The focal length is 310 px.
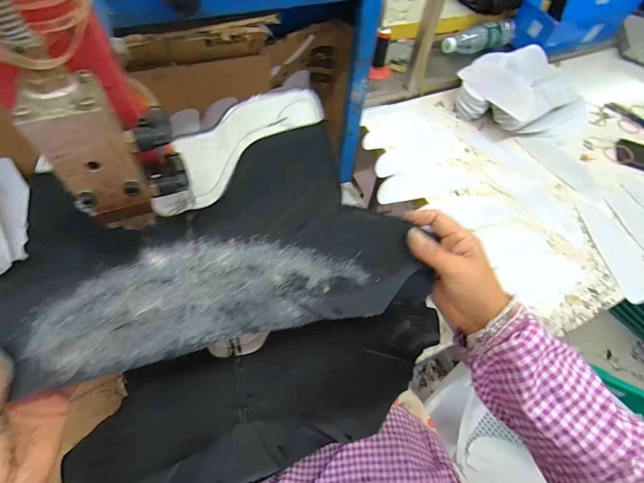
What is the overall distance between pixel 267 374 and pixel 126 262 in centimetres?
18.8

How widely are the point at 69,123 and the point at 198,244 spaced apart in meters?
0.140

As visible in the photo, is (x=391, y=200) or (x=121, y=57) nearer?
(x=121, y=57)

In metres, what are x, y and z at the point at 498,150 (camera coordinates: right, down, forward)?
(0.363, -0.187, 0.637)

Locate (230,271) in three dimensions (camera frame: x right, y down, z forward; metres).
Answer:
(-0.081, 0.026, 0.276)

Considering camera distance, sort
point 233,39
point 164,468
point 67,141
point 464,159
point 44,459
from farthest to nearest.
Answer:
point 464,159
point 233,39
point 164,468
point 44,459
point 67,141

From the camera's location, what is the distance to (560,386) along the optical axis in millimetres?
280

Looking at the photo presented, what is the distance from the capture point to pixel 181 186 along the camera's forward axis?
0.217 m

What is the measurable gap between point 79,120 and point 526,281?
550 mm

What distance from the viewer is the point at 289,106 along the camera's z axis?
0.963 ft

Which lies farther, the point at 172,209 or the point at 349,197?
the point at 349,197

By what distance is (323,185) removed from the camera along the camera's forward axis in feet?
1.003

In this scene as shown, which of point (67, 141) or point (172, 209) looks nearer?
point (67, 141)

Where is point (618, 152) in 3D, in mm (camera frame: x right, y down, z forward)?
(630, -189, 659)

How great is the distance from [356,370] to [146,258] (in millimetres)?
272

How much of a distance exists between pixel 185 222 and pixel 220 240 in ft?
0.116

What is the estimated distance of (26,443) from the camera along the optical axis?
0.242 metres

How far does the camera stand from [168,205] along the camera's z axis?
27.3 centimetres

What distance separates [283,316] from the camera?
28.3 cm

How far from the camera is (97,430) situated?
0.355 metres

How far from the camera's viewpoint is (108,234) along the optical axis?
0.265m

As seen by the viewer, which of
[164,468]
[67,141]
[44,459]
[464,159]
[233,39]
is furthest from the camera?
[464,159]

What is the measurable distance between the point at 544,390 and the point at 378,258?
0.191 m
